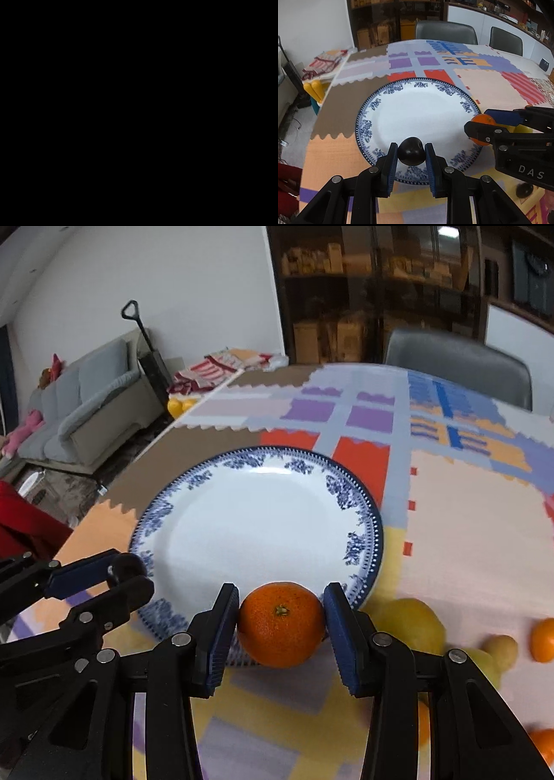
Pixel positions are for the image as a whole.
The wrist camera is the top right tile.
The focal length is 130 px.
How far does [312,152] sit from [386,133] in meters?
0.145

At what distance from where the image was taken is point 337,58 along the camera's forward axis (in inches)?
37.87

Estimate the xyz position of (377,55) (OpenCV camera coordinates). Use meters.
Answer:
(-0.141, -0.213, 0.417)

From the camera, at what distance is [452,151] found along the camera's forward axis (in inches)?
6.62

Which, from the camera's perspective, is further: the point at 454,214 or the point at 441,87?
the point at 441,87

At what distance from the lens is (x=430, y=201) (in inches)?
4.93

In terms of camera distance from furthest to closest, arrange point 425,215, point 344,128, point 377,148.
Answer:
point 344,128 → point 377,148 → point 425,215

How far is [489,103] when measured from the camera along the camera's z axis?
24.4 cm

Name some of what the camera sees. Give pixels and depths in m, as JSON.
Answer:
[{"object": "orange", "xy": [483, 119], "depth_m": 0.141}, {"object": "dark round fruit", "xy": [411, 153], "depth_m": 0.104}]

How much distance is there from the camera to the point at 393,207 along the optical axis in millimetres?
118

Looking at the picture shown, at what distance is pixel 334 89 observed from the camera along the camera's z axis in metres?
0.277

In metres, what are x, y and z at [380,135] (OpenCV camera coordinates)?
(-0.055, 0.036, 0.187)

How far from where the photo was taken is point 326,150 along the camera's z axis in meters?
0.163

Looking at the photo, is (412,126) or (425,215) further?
(412,126)

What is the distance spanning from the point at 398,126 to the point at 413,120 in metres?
0.027

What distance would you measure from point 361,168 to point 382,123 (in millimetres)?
83

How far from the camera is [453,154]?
16.4cm

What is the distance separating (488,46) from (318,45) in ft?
5.629
